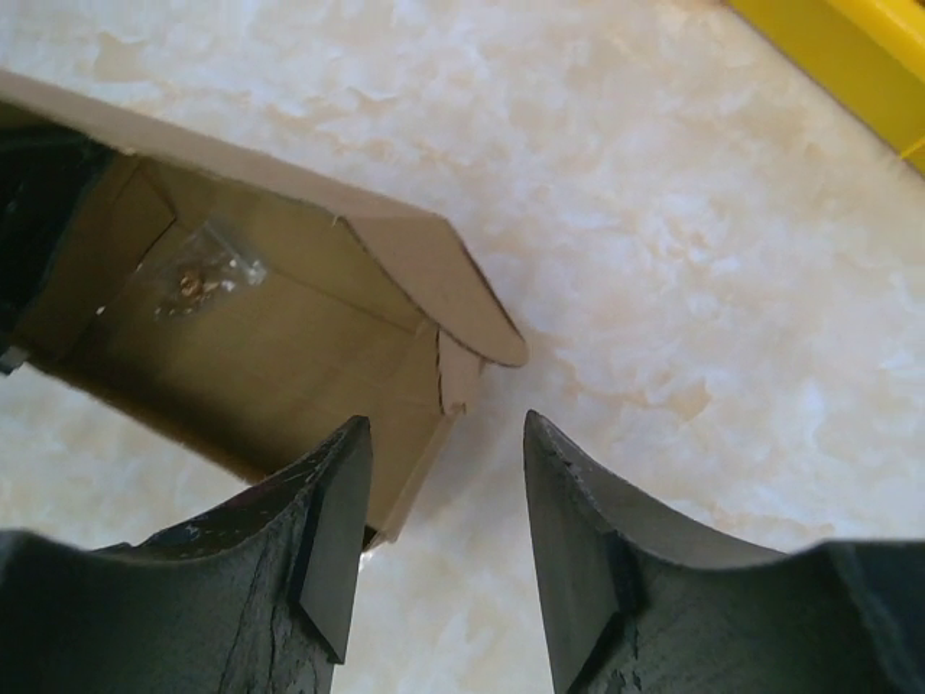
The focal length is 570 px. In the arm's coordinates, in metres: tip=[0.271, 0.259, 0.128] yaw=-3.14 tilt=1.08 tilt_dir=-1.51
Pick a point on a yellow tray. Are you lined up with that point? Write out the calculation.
Yellow tray: pixel (859, 46)
Going straight down, the gripper lands at: (474, 447)
Offset right in the picture ≈ 0.161 m
Offset up in the picture ≈ 0.161 m
Picture right, in the arm's axes = (cos(yaw), sin(yaw)) = (cos(-3.14), sin(-3.14)) = (-1.000, -0.002)
Picture up, in the arm's axes = (-sin(yaw), cos(yaw)) = (0.002, -1.000)
Move = offset right · picture right + offset up · picture up = 0.161 · (-1.000, -0.002) + 0.161 · (0.002, -1.000) = (-0.161, -0.161) m
New position = tip + move = (0.271, 0.259) + (-0.161, -0.161) = (0.110, 0.098) m
Distance to move = √((-0.161)² + (-0.161)²) = 0.228 m
Lined up (within 0.02 m)? 0.228 ≥ 0.02, so no
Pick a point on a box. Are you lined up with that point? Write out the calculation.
Box: pixel (370, 317)
Going straight down, the gripper lands at: (474, 447)
Offset right in the picture ≈ -0.049 m
Offset up in the picture ≈ 0.060 m
Picture right, in the arm's axes = (cos(yaw), sin(yaw)) = (cos(-3.14), sin(-3.14)) = (-1.000, -0.002)
Picture up, in the arm's axes = (-sin(yaw), cos(yaw)) = (0.002, -1.000)
Move = offset right · picture right + offset up · picture up = -0.049 · (-1.000, -0.002) + 0.060 · (0.002, -1.000) = (0.049, -0.060) m
New position = tip + move = (0.271, 0.259) + (0.049, -0.060) = (0.320, 0.199) m
Distance to move = √(0.049² + (-0.060)²) = 0.077 m
Lined up (within 0.02 m)? 0.077 ≥ 0.02, so no
